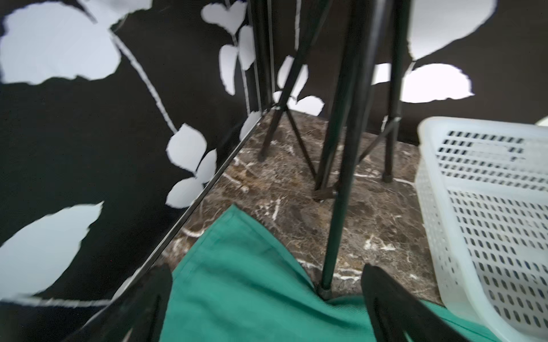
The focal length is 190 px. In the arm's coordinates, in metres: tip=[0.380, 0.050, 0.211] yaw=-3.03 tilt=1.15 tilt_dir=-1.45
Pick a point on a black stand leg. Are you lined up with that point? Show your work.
Black stand leg: at (370, 42)
Going straight down, the gripper lands at: (274, 311)
Offset right in the picture ≈ 0.068 m
Offset up in the picture ≈ 0.119 m
Picture right, in the arm's axes = (cos(yaw), sin(yaw)) = (cos(-3.03), sin(-3.03)) = (-0.994, -0.111)
Picture up, in the arm's axes = (-sin(yaw), cos(yaw)) = (0.111, -0.994)
Move = offset right × picture right + offset up × picture up = 0.068 × (-0.994, -0.111) + 0.119 × (0.111, -0.994) = (-0.054, -0.126) m
Target = tip + move = (0.380, 0.050) + (-0.054, -0.126) = (0.326, -0.076) m
Distance to move = √((-0.054)² + (-0.126)²) = 0.137 m
Lined up (within 0.02 m)? 0.137 ≥ 0.02, so no
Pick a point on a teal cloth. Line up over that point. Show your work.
Teal cloth: at (244, 296)
Going straight down, the gripper lands at: (274, 311)
Offset right in the picture ≈ -0.040 m
Offset up in the picture ≈ 0.017 m
Picture right, in the arm's axes = (cos(yaw), sin(yaw)) = (cos(-3.03), sin(-3.03)) = (-0.994, -0.111)
Picture up, in the arm's axes = (-sin(yaw), cos(yaw)) = (0.111, -0.994)
Move = offset right × picture right + offset up × picture up = -0.040 × (-0.994, -0.111) + 0.017 × (0.111, -0.994) = (0.042, -0.012) m
Target = tip + move = (0.380, 0.050) + (0.042, -0.012) = (0.422, 0.038) m
Distance to move = √(0.042² + (-0.012)²) = 0.044 m
Lined up to begin with (within 0.02 m)? 0.044 ≥ 0.02, so no
